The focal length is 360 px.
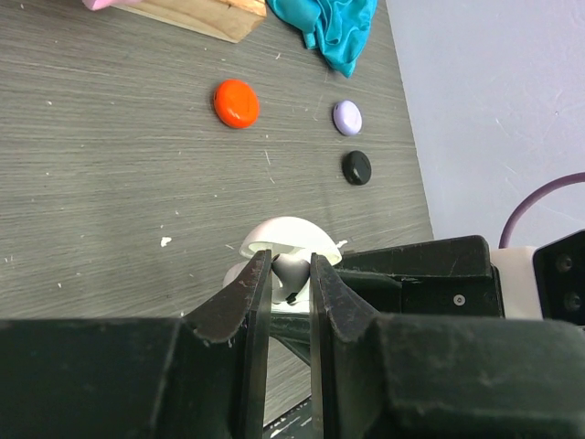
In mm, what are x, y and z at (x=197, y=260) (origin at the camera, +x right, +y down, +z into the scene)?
(-85, 35, 319)

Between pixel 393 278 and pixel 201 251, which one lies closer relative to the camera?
pixel 393 278

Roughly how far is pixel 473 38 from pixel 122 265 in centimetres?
66.4

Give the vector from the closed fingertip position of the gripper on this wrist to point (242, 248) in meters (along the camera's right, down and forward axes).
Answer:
(-0.019, -0.005, 0.006)

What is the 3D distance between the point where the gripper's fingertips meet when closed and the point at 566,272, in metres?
0.132

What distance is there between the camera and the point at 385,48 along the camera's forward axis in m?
0.644

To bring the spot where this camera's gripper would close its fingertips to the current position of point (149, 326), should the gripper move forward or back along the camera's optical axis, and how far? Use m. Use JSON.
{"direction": "back", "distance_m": 0.115}

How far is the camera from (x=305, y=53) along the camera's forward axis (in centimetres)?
47.7

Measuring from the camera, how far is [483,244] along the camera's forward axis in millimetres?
181

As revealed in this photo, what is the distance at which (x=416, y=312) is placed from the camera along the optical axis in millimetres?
197

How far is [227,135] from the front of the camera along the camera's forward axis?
363 mm

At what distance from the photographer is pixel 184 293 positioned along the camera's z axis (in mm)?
305

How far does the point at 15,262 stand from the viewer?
0.749 ft

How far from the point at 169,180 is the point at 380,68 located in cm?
46.5

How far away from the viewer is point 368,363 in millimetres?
41

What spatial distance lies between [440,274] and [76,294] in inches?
9.36

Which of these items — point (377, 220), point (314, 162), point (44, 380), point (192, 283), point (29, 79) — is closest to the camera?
point (44, 380)

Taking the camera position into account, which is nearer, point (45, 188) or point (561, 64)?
point (45, 188)

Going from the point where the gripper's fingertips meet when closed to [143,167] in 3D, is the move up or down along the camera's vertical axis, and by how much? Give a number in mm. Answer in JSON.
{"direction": "up", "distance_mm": 61}

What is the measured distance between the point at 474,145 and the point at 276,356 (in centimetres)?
51.3

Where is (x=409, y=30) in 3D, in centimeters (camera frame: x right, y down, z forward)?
(22.7, -37.2, 69.3)

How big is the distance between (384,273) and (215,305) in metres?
0.116

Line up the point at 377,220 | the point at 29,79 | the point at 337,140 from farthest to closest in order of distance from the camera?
the point at 377,220 > the point at 337,140 > the point at 29,79

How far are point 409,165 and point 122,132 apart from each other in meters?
0.494

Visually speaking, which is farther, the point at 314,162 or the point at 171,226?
the point at 314,162

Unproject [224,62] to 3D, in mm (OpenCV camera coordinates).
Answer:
(-72, -167, 377)

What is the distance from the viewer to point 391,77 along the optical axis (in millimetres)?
644
